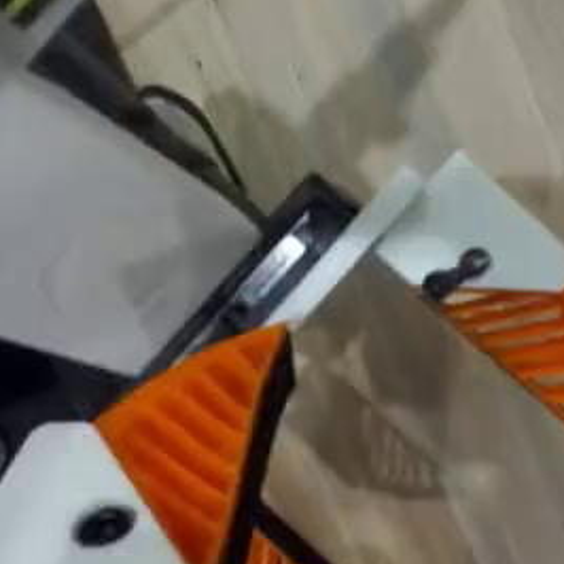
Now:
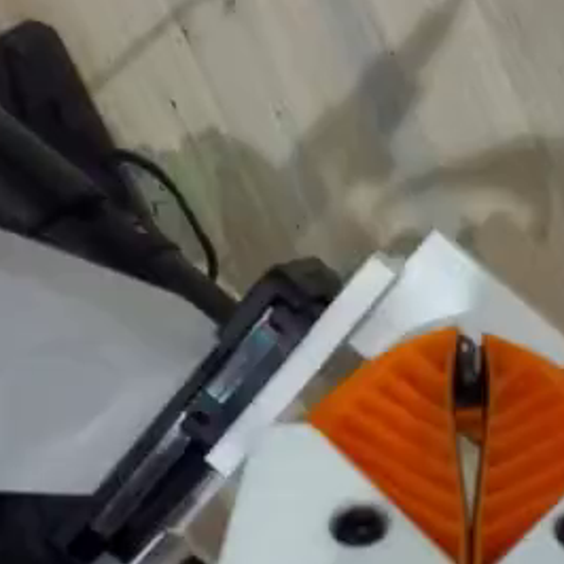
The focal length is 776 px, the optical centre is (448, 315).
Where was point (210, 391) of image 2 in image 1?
[251, 283]
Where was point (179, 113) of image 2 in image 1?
[203, 73]
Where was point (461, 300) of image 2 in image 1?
[481, 217]
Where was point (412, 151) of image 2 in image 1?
[424, 118]
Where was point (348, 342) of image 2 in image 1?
[374, 250]
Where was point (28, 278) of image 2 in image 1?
[106, 142]
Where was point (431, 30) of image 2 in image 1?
[446, 2]
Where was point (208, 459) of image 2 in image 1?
hidden
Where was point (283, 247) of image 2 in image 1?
hidden
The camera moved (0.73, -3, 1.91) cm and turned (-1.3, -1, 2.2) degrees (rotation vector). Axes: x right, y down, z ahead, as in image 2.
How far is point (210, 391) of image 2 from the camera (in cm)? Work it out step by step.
In image 1: (251, 283)
Lens distortion: small
Without the rotation = (251, 283) rotated by (1.3, 1, -2.2) degrees = (264, 273)
Shift in y = 273 − 391 = -118 px
Pixels from centre = 273 − 315 = -42 px
Depth = (focal length × move down − pixels from centre × move ahead) / shift = (776 × (-3) − (-42) × 1.91) / (-118) = (-2328 − (-80.22)) / (-118) = -2247.78 / (-118) = 19.0 cm
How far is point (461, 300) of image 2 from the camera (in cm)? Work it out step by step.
In image 1: (481, 217)
Lens distortion: small
Without the rotation = (481, 217) rotated by (1.3, 1, -2.2) degrees = (491, 198)
Shift in y = 198 − 300 = -102 px
Pixels from centre = 198 − 315 = -117 px
Depth = (focal length × move down − pixels from centre × move ahead) / shift = (776 × (-3) − (-117) × 1.91) / (-102) = (-2328 − (-223.47)) / (-102) = -2104.53 / (-102) = 20.6 cm
